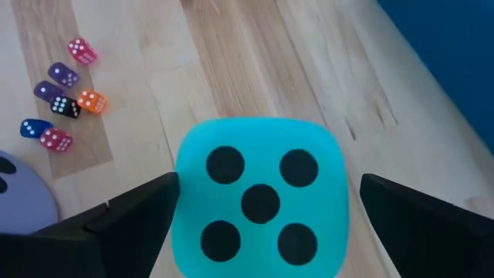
[request] Looking at this wrist-camera photo, should the end effector go up or down to be pointed right at the turquoise die at (259, 227)? Answer in JSON.
[reply] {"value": "down"}
[request] The red die at (81, 50) is the target. How far do I shift sideways and vertically to align? I need it in cm. Round it. Answer in JSON. Use signs: + is right and up.
[reply] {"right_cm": -14, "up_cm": 5}
[request] What is the depth gap between the gripper fingertips and the red die at (81, 50), along the approach direction only? I need it in cm. Round it. Answer in JSON.
[reply] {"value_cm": 11}
[request] How far back from the lens is the turquoise die at (259, 227)? I need it in cm. Round it. Answer in JSON.
[reply] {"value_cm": 11}
